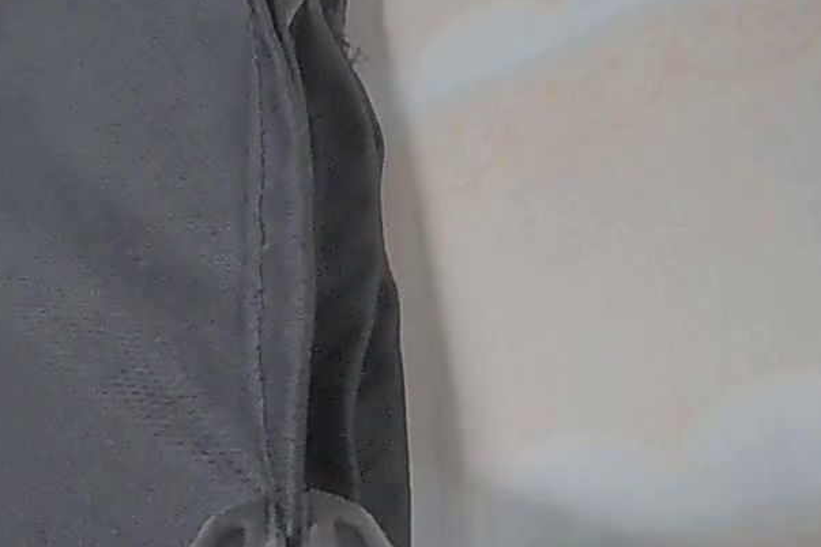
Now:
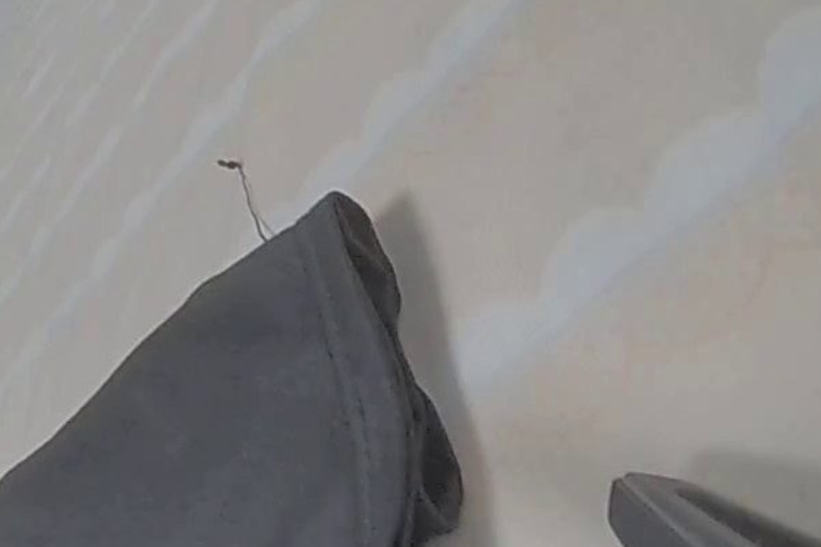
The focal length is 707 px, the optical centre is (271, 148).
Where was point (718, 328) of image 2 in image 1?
out of view
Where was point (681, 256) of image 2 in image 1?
out of view
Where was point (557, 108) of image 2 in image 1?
out of view
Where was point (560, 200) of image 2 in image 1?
out of view
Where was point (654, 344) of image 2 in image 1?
out of view
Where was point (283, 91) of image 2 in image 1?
out of view
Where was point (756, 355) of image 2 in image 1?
out of view
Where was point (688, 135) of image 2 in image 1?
out of view
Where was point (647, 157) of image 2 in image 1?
out of view
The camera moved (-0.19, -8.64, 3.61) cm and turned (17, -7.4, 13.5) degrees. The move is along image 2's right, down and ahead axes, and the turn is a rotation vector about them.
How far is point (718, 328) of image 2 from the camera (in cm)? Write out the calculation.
Same point in image 1: out of view, so can't triangulate
Estimated depth ≈ 10.1 cm
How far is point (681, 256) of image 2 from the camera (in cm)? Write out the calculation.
Same point in image 1: out of view, so can't triangulate
Estimated depth ≈ 11.2 cm
